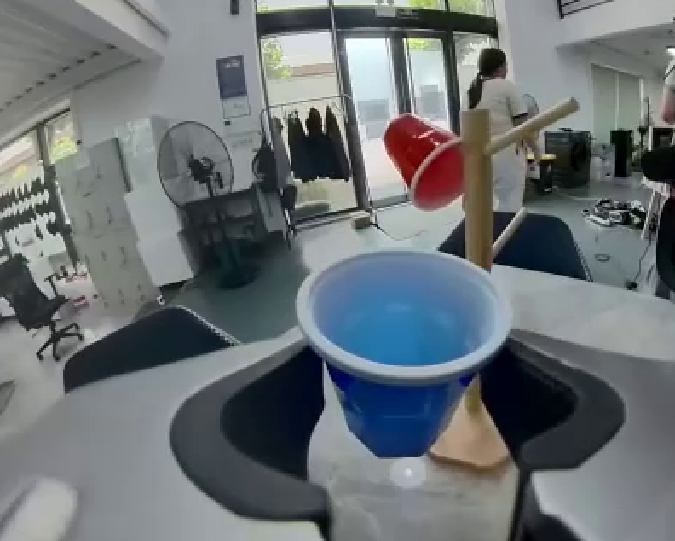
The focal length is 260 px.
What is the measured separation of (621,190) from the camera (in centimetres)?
211.7

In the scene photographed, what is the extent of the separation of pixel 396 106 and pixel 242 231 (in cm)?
241.8

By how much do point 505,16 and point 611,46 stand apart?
9.215 feet

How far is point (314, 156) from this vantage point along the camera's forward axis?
251.7 centimetres

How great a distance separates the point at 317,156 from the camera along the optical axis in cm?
251.5

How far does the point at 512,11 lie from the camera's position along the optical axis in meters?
1.941

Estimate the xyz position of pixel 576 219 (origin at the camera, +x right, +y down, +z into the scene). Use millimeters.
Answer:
(2434, -408, 1892)

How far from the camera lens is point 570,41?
1917 mm

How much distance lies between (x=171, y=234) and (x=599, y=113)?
276.10 inches

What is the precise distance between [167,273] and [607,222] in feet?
14.518

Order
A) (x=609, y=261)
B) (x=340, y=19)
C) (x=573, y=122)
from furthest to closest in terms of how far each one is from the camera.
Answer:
(x=573, y=122) → (x=340, y=19) → (x=609, y=261)

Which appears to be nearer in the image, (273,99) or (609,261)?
(609,261)

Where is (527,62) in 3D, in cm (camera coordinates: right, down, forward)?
(273.7, -305.3, 231.6)

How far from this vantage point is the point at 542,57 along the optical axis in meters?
2.259

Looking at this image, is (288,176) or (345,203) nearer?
(288,176)

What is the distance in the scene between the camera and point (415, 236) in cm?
247.0

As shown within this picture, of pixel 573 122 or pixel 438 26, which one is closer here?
pixel 438 26

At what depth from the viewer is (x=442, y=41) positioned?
241.8 cm

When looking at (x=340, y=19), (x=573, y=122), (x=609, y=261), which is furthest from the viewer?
(x=573, y=122)

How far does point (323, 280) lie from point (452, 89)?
3927 millimetres

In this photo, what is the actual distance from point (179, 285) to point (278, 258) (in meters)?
1.115

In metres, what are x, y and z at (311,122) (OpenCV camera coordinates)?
(-0.334, -1.501, 2.415)

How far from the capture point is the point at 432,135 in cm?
17.6
